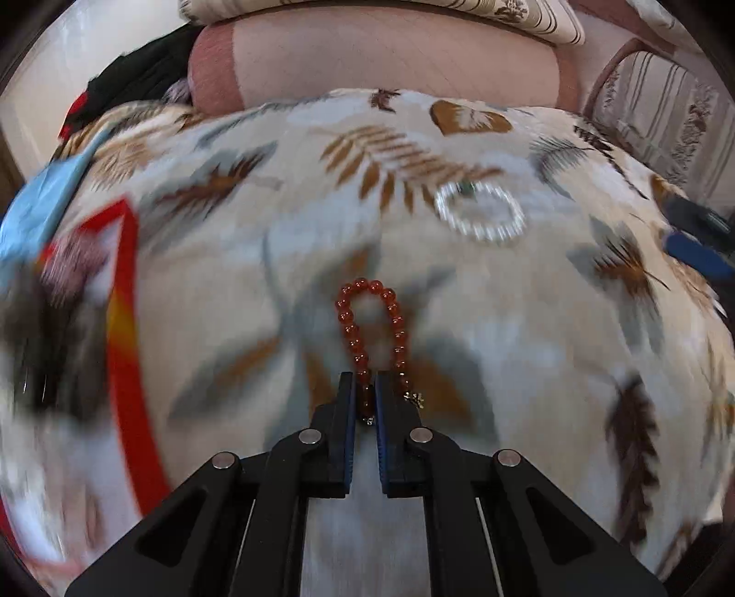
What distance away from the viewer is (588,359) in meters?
0.131

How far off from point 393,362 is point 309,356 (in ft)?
0.132

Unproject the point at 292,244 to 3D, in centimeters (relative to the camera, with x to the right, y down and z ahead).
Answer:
(-4.5, -3.8, 16.7)

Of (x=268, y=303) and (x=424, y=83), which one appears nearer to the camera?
(x=268, y=303)

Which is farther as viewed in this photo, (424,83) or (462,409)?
(424,83)

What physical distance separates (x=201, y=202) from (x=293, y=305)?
136 mm

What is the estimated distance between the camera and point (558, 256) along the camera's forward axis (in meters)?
0.173

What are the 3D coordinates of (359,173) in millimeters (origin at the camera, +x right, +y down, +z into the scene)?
(-6, -108, 210)

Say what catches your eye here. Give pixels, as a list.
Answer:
- red bead bracelet (370, 331)

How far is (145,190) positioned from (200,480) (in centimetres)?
29.6

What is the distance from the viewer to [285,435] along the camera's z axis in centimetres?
11.2

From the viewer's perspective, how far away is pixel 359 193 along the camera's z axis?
0.196 metres

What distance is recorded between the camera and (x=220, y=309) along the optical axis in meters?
0.143

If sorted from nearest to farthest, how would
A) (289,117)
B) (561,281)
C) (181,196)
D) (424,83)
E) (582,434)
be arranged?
(582,434) → (561,281) → (181,196) → (289,117) → (424,83)

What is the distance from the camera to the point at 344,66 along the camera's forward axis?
1.080 ft

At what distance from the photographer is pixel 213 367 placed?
0.126 m

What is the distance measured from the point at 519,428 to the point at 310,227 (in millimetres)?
168

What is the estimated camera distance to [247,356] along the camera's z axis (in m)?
0.131
